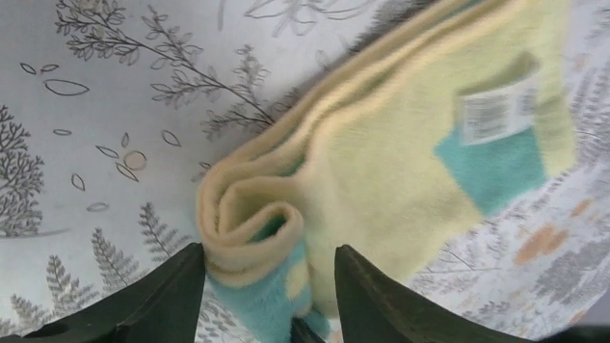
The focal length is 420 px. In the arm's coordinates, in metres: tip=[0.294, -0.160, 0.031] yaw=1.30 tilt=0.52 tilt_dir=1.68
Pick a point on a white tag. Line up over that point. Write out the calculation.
White tag: at (498, 112)
Where the gripper would land: (269, 253)
Gap right in the picture: about 0.119 m
Gap up in the picture: about 0.024 m
Picture right, in the arm's axes = (cos(yaw), sin(yaw)) = (cos(1.30), sin(1.30)) = (0.267, 0.964)
Picture up, in the arm's axes = (-sin(yaw), cos(yaw)) = (-0.964, 0.267)
Move = gap right * picture right + gap up * picture up = 0.119 * (0.267, 0.964) + 0.024 * (-0.964, 0.267) = (0.009, 0.121) m
Goal = tip + move = (0.294, -0.160) + (0.009, 0.121) = (0.303, -0.039) m
Length of the move = sqrt(0.009^2 + 0.121^2) = 0.121 m
Lined up before moving (within 0.02 m)? 0.121 >= 0.02, so no
